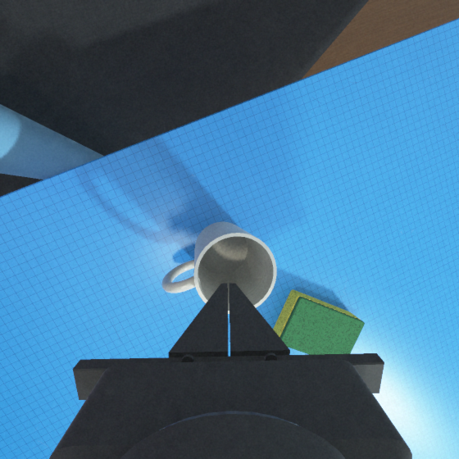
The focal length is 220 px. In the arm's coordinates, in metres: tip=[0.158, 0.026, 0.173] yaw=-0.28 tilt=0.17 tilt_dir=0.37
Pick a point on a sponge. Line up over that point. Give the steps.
Sponge: at (316, 326)
Going straight down, the gripper lands at: (214, 253)
Gap right in the picture ≈ 0.132 m
Gap up in the picture ≈ -0.098 m
Picture right, in the arm's axes = (cos(yaw), sin(yaw)) = (cos(-0.28), sin(-0.28)) = (0.961, -0.276)
Picture up, in the arm's axes = (-sin(yaw), cos(yaw)) = (0.276, 0.961)
Move = gap right · picture right + gap up · picture up = 0.132 · (0.961, -0.276) + (-0.098) · (0.276, 0.961) = (0.100, -0.131) m
New position = tip + move = (0.158, 0.026) + (0.100, -0.131) = (0.258, -0.105) m
Distance to move = √(0.100² + (-0.131)²) = 0.165 m
Lined up before moving (within 0.02 m)? 0.165 ≥ 0.02, so no
